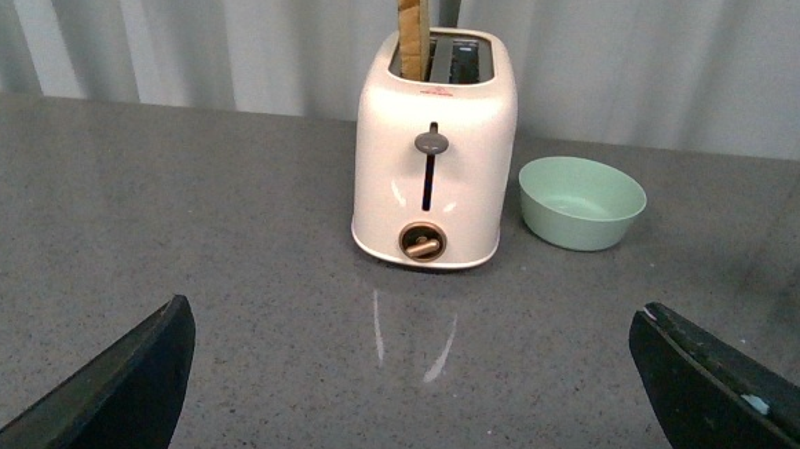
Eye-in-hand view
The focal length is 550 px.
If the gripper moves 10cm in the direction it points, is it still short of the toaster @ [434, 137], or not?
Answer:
yes
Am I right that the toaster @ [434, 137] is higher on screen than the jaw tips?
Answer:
yes
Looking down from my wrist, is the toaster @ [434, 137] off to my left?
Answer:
no
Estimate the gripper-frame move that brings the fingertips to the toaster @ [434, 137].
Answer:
4.5cm to the right, 8.5cm down and 28.5cm forward
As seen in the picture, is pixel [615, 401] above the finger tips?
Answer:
no
